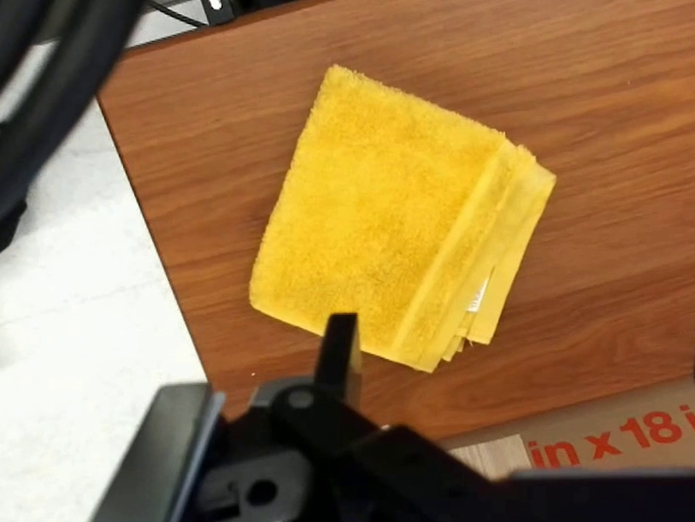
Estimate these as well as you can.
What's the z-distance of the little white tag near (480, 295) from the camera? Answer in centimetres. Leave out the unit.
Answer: 42.7
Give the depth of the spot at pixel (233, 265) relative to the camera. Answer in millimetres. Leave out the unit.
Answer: 465
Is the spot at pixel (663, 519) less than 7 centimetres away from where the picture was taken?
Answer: No.
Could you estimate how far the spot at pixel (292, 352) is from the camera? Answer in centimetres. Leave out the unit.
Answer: 48.0
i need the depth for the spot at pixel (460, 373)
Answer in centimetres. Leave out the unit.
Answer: 47.1
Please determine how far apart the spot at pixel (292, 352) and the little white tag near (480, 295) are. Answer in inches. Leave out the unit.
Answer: 5.9
